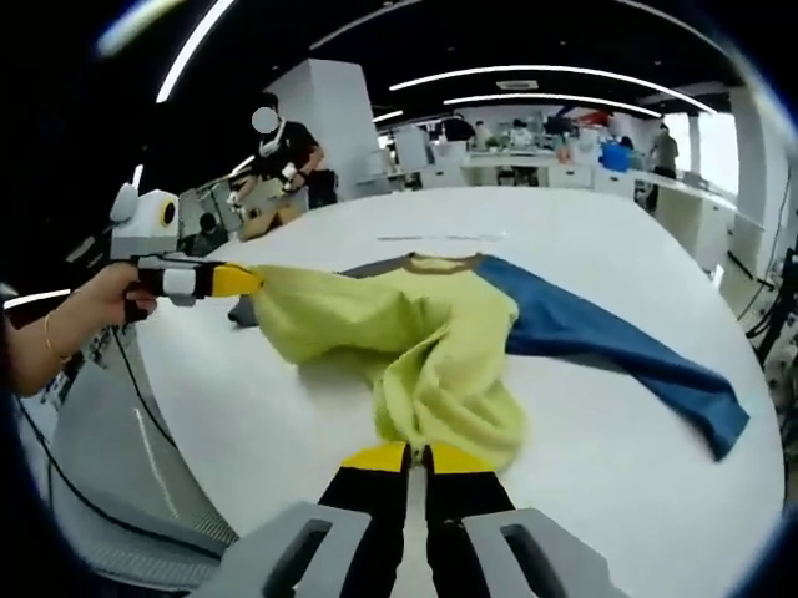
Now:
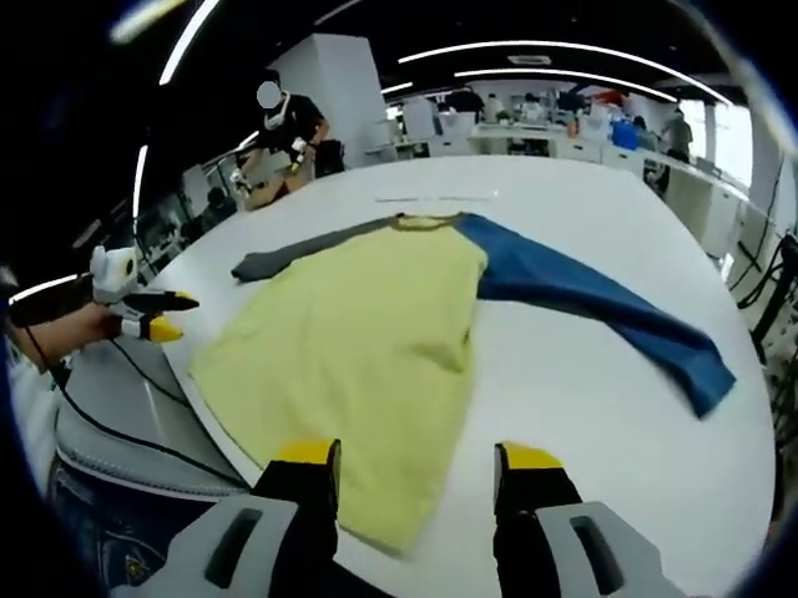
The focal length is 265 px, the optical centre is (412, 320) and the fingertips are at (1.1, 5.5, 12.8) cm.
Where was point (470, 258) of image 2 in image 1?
[499, 308]
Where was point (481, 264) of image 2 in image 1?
[512, 315]
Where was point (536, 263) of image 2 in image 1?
[566, 313]
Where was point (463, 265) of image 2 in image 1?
[491, 316]
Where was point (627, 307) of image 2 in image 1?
[653, 358]
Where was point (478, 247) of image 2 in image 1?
[505, 294]
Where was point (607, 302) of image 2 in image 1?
[636, 354]
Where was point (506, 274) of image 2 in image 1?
[536, 326]
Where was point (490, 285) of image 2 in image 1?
[519, 338]
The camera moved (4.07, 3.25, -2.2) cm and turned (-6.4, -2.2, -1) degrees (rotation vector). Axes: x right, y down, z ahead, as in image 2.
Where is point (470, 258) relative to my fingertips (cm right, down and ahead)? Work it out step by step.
Match in image 1: (499, 308)
Lens distortion: small
With the camera's turn undone = (499, 308) rotated by (6.4, 2.2, 1) degrees = (512, 279)
Parallax in x = 512 − 470 = 42 px
Pixels from centre = 512 − 412 = 100 px
Depth = (focal length × move right − pixels from centre × move ahead) ÷ parallax = (265 × 4.07 − 100 × (-2.2)) ÷ 42 = (1078.55 − (-220)) ÷ 42 = 1298.55 ÷ 42 = 30.9 cm
Right of the camera ≈ 7.1 cm
Down from the camera ≈ -7.5 cm
From the fingertips = (right, down, depth) − fingertips = (7.1, -7.5, 30.9) − (1.1, 5.5, 12.8) = (6.0, -13.0, 18.1) cm
Would the fingertips close on that exact spot? no
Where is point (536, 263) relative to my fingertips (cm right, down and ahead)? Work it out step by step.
Match in image 1: (566, 313)
Lens distortion: too large to triangulate
Depth ≈ 28.1 cm
Right of the camera ≈ 14.6 cm
Down from the camera ≈ -6.7 cm
From the fingertips = (right, down, depth) − fingertips = (14.6, -6.7, 28.1) − (1.1, 5.5, 12.8) = (13.5, -12.2, 15.3) cm
Would the fingertips close on that exact spot? no
